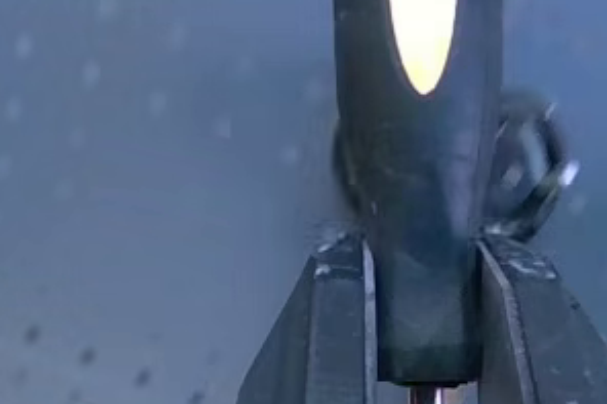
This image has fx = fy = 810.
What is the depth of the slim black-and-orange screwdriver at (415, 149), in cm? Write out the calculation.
Actual span: about 2.2 cm
Opposite edges: (343, 151), (490, 147)
Apparent span = sqrt((490 - 343)^2 + (151 - 147)^2) = 147 px
Depth = focal length * actual span / apparent span = 810 * 2.2 / 147 = 12.1 cm
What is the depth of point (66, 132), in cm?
28.9
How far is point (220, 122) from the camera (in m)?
0.281
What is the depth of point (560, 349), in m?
0.092
